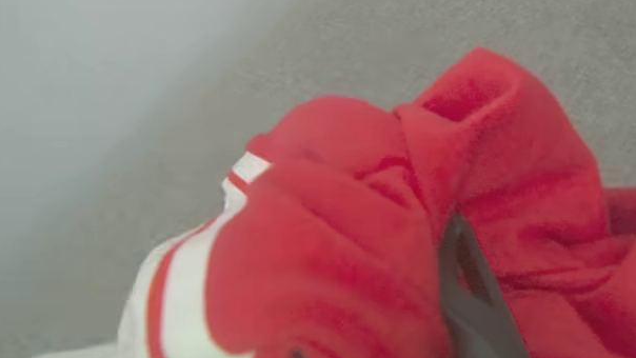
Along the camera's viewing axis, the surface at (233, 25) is 52.8 cm out.
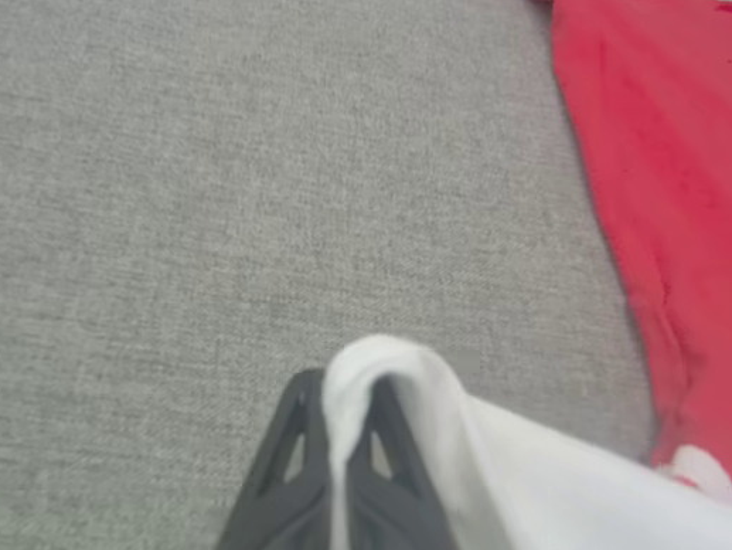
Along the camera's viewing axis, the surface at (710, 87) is 24.7 cm out.
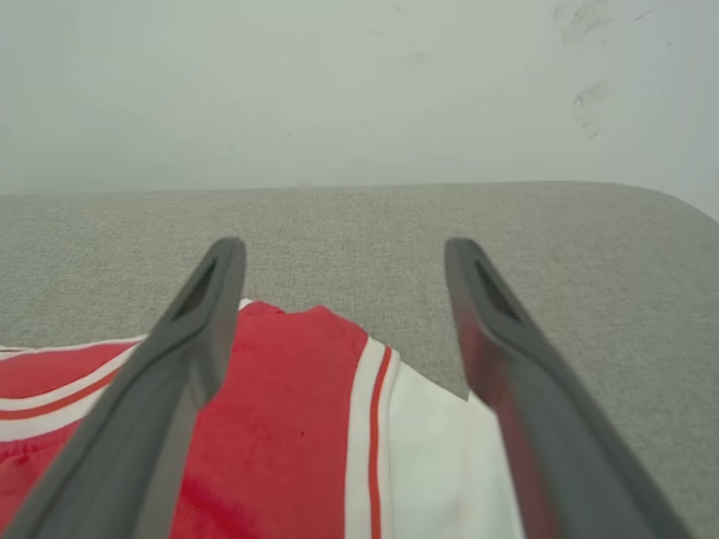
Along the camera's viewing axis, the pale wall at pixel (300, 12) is 52.1 cm out.
